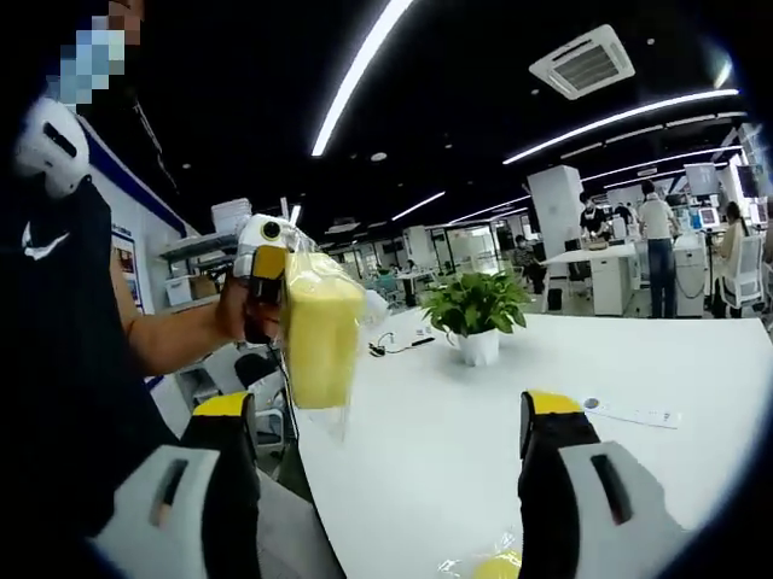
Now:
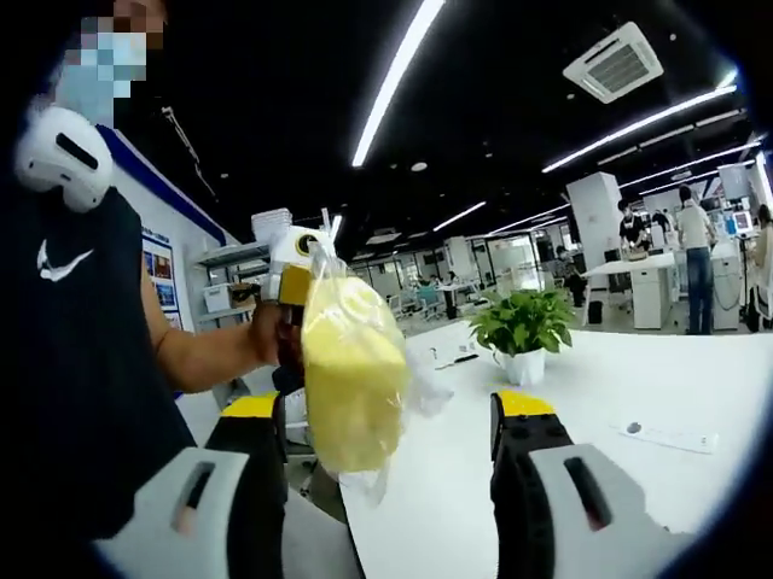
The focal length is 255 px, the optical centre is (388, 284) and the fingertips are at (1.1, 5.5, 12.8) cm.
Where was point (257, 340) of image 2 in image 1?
[225, 319]
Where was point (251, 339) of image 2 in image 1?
[219, 319]
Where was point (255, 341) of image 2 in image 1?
[222, 321]
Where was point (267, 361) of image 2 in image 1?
[234, 337]
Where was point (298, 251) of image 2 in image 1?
[264, 236]
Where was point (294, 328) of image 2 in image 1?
[260, 304]
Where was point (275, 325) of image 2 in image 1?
[243, 303]
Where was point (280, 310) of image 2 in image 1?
[248, 289]
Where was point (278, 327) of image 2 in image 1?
[246, 305]
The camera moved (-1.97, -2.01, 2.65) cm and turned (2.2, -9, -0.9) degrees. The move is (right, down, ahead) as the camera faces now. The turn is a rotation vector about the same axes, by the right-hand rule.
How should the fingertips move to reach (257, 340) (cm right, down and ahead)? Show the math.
In image 1: (225, 319)
Lens distortion: too large to triangulate
Depth by eye ≈ 27.9 cm
Right of the camera ≈ -16.1 cm
Down from the camera ≈ 6.9 cm
From the fingertips = (right, down, depth) - fingertips = (-16.1, 6.9, 27.9) - (1.1, 5.5, 12.8) = (-17.2, 1.4, 15.1) cm
Between the fingers? no
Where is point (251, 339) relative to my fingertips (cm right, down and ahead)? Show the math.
In image 1: (219, 319)
Lens distortion: too large to triangulate
Depth by eye ≈ 28.8 cm
Right of the camera ≈ -17.5 cm
Down from the camera ≈ 7.1 cm
From the fingertips = (right, down, depth) - fingertips = (-17.5, 7.1, 28.8) - (1.1, 5.5, 12.8) = (-18.6, 1.6, 16.0) cm
Between the fingers? no
